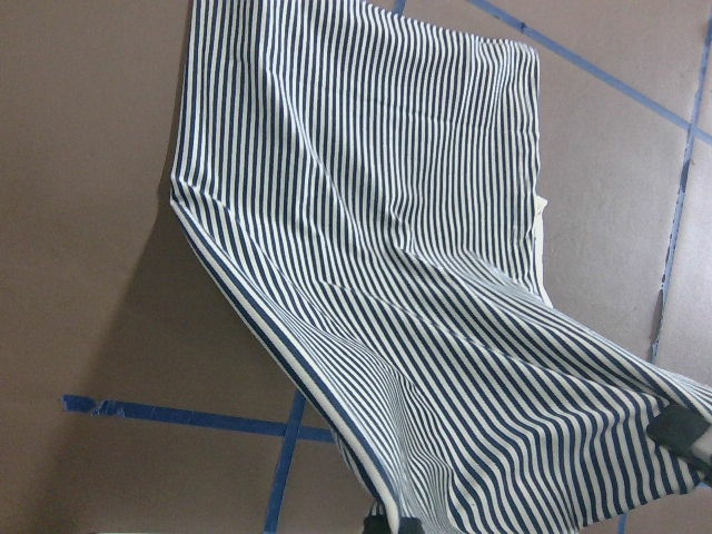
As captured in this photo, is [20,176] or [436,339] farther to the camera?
[436,339]

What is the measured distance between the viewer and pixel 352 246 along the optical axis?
15.91 inches

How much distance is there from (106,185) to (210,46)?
0.398 feet

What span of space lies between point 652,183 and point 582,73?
14.8cm

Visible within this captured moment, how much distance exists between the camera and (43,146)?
325 mm

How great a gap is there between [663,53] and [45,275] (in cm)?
63.8

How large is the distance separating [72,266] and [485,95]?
0.36 m

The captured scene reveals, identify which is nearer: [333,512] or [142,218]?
[142,218]

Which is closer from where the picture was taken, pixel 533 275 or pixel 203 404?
pixel 203 404

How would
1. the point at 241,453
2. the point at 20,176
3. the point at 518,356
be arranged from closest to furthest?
the point at 20,176 → the point at 241,453 → the point at 518,356

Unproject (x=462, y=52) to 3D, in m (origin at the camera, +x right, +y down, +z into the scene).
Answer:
(0.092, -0.189, 0.451)

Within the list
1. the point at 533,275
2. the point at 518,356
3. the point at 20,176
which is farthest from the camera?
the point at 533,275

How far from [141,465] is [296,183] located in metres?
0.22

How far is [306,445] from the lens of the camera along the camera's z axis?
399mm

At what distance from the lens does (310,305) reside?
1.251 feet

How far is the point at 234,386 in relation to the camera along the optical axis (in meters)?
0.38

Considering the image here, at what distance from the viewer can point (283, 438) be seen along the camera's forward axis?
39.2 cm

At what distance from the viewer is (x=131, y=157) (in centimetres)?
34.5

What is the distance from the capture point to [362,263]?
0.41 meters

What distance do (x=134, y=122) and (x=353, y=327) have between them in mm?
209

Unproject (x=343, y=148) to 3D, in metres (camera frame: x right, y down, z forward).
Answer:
(-0.010, -0.095, 0.403)

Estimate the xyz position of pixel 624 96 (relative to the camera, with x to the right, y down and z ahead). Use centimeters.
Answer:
(28.3, -18.4, 54.5)

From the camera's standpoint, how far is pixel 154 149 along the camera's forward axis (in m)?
0.35
